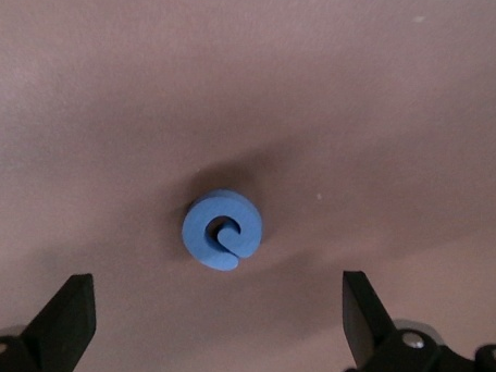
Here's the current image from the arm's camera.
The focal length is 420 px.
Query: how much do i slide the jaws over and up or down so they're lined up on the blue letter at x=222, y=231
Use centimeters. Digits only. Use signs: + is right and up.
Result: 0.1, 1.7
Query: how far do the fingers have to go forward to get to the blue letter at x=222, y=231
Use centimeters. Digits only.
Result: 0.7
